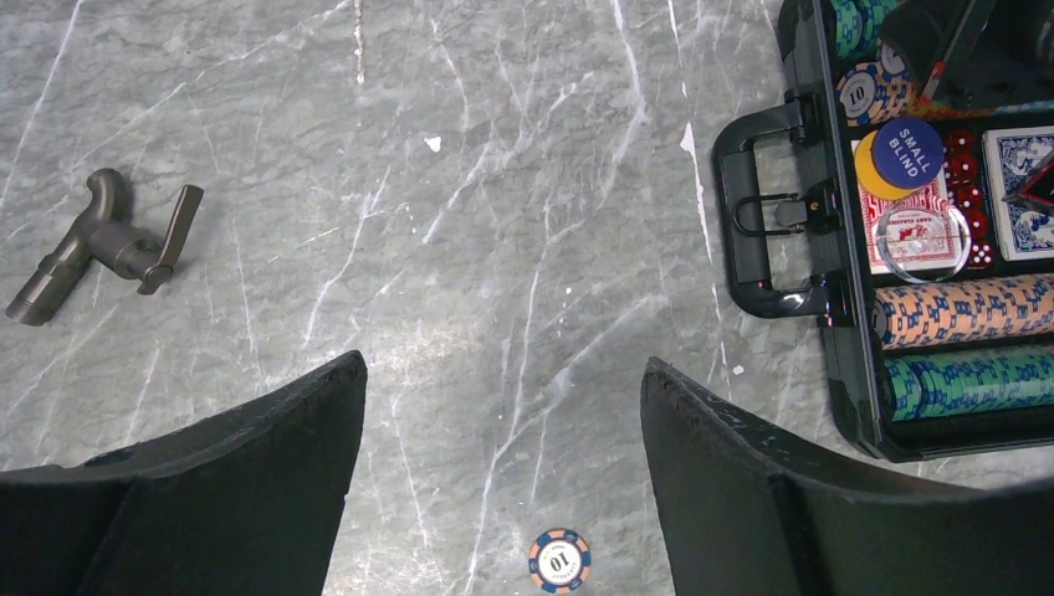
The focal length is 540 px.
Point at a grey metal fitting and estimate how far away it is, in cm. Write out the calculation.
Location: (106, 241)
Edges: (68, 230), (159, 286)
Apparent size = √((159 - 68)² + (286 - 230)²) = 107 px
Physical size ≈ 6.8 cm
Distance = focal length × physical size / apparent size = 540 × 6.8 / 107 = 34.3 cm
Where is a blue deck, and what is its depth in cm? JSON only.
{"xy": [1018, 159], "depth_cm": 36.2}
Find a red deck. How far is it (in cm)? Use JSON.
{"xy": [914, 231], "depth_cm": 34.8}
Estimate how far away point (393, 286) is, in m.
0.36
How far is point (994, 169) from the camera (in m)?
0.36
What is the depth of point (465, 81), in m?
0.37
